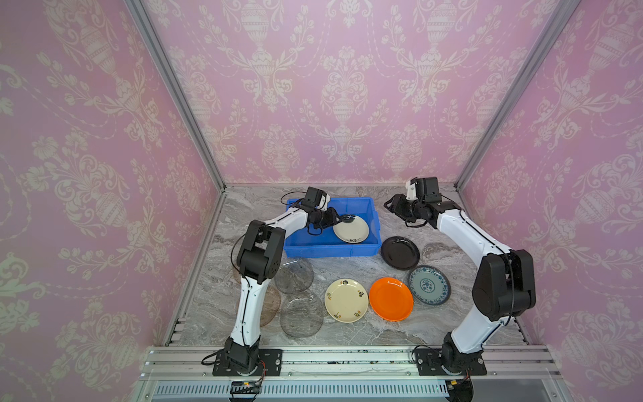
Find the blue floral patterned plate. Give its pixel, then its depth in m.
(429, 284), 0.910 m
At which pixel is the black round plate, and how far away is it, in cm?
(400, 253), 96.4 cm
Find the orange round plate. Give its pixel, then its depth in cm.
(391, 299), 86.5 cm
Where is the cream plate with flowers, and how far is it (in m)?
(346, 300), 0.873 m
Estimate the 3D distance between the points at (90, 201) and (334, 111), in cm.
79.1
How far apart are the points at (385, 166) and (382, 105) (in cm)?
31.2
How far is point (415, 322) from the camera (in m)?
0.83
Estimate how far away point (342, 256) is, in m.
0.99
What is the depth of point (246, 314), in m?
0.63
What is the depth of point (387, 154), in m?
1.13
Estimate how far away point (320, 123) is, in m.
1.01
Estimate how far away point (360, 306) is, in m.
0.85
